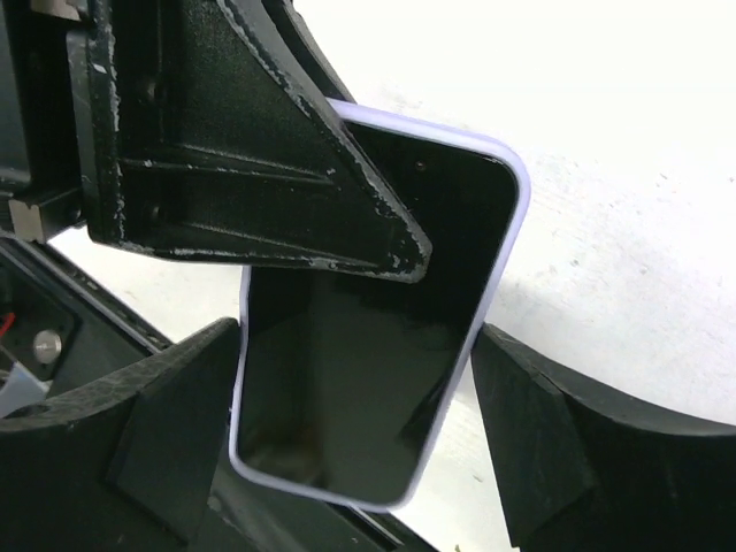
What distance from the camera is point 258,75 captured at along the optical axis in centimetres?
10.1

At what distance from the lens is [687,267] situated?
258 millimetres

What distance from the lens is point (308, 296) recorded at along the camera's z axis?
144 mm

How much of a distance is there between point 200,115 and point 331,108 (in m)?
0.03

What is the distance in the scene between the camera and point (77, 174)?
10.7 centimetres

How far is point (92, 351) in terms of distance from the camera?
39.0 cm

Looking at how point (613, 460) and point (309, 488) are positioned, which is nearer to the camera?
point (613, 460)

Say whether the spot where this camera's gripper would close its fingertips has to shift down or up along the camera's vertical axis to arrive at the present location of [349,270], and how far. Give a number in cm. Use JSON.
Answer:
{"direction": "up", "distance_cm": 2.0}

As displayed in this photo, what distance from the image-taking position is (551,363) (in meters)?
0.10

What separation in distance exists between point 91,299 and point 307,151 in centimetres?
36.7

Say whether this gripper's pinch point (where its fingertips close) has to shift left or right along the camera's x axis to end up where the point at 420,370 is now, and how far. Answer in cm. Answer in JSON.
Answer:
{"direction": "right", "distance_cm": 2.1}

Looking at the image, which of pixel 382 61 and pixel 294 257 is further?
pixel 382 61

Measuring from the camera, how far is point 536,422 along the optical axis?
9.6cm

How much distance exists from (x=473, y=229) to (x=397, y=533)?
26.0 cm

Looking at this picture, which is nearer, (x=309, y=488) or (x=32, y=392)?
(x=309, y=488)

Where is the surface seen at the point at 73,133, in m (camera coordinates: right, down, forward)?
(-0.067, -0.032, 0.103)

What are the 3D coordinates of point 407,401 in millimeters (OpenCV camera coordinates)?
(14, 44, 155)

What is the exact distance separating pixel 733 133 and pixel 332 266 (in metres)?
0.27

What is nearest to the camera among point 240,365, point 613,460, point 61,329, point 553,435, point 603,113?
point 613,460

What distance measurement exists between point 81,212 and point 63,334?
350 millimetres

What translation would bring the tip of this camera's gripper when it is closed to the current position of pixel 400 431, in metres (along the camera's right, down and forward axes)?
(0.015, 0.037, 0.011)

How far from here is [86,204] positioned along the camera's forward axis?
10.5 cm

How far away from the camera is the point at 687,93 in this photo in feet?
0.85

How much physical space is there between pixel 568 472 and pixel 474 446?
0.23 m

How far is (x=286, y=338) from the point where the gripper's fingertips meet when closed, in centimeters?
2.4

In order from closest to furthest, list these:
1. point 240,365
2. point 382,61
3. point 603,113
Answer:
point 240,365
point 603,113
point 382,61

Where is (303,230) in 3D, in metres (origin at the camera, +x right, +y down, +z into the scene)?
(-0.016, -0.011, 0.118)
